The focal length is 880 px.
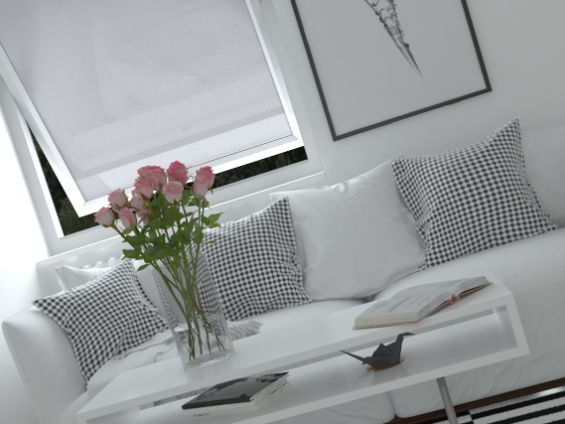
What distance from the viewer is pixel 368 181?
11.8 ft

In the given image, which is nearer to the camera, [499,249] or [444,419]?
[444,419]

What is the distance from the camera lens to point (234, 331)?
3.13m

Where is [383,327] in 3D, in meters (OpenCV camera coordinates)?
(0.26, 0.30, 2.30)

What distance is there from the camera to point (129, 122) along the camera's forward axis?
14.6 feet

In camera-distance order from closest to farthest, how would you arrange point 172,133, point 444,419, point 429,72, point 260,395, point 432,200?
point 260,395 < point 444,419 < point 432,200 < point 429,72 < point 172,133

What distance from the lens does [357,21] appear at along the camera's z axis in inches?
156

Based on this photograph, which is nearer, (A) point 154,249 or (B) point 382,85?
(A) point 154,249

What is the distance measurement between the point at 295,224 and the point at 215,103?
1049mm

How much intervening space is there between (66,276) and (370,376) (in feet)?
5.50

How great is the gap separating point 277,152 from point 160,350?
64.5 inches

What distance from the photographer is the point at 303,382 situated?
2.54m

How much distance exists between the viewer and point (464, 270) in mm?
3113

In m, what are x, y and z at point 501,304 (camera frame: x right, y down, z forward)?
(0.55, 0.23, 2.24)

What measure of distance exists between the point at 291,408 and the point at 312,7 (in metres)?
2.19

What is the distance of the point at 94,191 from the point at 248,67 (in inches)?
42.2

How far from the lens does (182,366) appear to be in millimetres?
2596

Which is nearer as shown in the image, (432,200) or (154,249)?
(154,249)

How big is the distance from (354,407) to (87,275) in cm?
128

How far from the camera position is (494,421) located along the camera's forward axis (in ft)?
9.39

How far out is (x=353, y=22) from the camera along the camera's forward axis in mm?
3955

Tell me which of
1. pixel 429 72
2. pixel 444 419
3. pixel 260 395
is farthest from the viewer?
pixel 429 72

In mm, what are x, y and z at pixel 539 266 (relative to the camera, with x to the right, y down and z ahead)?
(855, 183, 2974)
